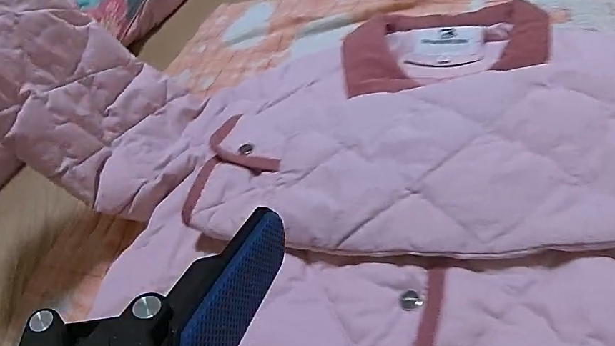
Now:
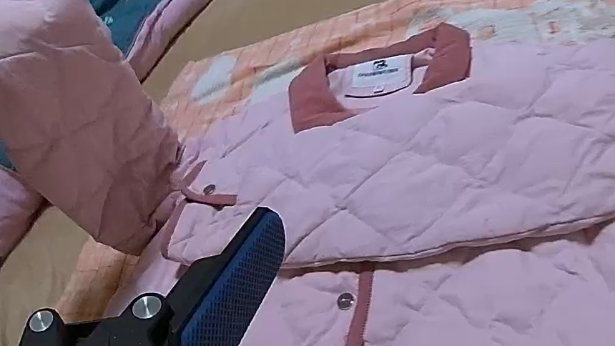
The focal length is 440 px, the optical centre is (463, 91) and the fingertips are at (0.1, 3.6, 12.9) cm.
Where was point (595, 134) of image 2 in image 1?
out of view
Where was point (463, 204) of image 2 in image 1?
[557, 202]
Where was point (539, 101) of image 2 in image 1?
out of view
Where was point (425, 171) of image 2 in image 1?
[514, 160]
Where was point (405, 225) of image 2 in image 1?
[492, 220]
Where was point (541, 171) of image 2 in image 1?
out of view
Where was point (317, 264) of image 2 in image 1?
[379, 254]
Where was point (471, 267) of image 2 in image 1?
[561, 274]
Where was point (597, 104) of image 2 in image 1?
out of view
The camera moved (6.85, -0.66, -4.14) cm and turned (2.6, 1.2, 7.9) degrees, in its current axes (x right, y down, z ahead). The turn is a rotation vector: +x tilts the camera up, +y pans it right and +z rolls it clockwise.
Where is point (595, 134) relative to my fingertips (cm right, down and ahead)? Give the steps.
Match in image 1: out of view, so can't triangulate
Depth: about 34.1 cm
Right of the camera: about 10.6 cm
Down from the camera: about 3.4 cm
From the fingertips = (right, down, depth) - fingertips = (10.6, 3.4, 34.1) - (0.1, 3.6, 12.9) = (10.5, -0.2, 21.2) cm
Between the fingers? no
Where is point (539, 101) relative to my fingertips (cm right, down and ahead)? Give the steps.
Match in image 1: out of view, so can't triangulate
Depth: about 38.2 cm
Right of the camera = (x - centre x) * depth / focal length = (539 - 463) * 38.2 / 440 = 6.6 cm
Down from the camera = (y - centre y) * depth / focal length = (101 - 91) * 38.2 / 440 = 0.9 cm
From the fingertips = (right, down, depth) - fingertips = (6.6, 0.9, 38.2) - (0.1, 3.6, 12.9) = (6.5, -2.7, 25.3) cm
Between the fingers? no
